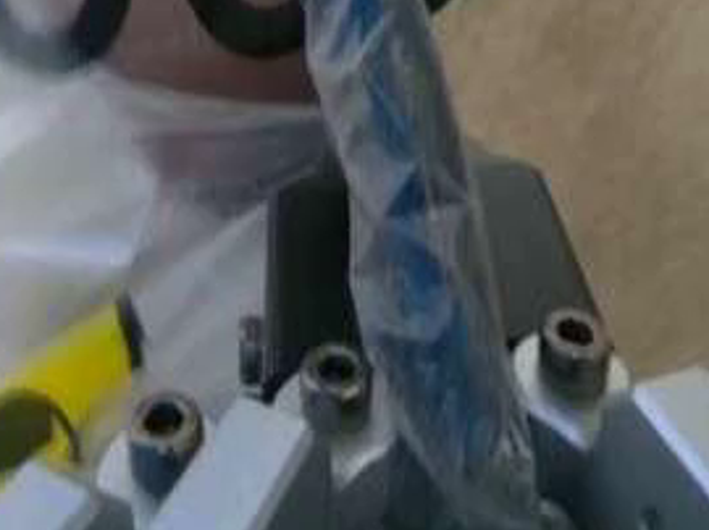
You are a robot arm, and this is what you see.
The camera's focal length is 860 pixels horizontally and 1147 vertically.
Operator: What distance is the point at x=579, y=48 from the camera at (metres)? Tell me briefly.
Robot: The point at x=579, y=48 lies at roughly 0.518m from the camera.
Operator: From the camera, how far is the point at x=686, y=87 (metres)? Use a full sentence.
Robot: The z-distance from the camera to the point at x=686, y=87 is 0.478m.
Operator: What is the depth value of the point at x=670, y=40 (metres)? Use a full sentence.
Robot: Looking through the camera, the point at x=670, y=40 is about 0.493m away.
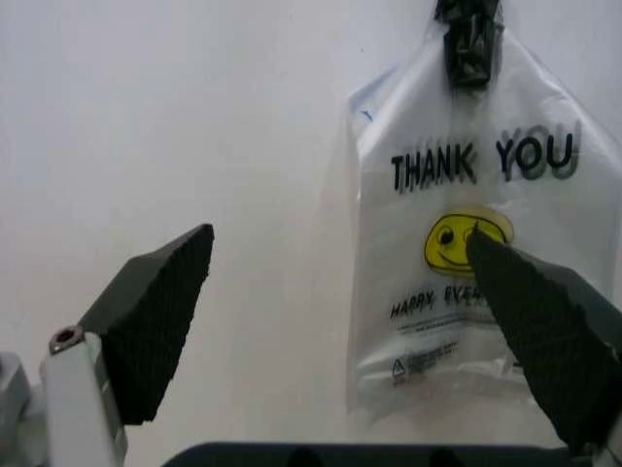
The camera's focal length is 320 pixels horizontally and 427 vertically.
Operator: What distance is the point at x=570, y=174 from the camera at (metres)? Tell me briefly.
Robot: The point at x=570, y=174 lies at roughly 0.376m from the camera.
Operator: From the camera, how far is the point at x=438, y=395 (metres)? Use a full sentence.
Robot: The z-distance from the camera to the point at x=438, y=395 is 0.450m.
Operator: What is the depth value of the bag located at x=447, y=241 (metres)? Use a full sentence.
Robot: Looking through the camera, the bag located at x=447, y=241 is about 0.428m away.
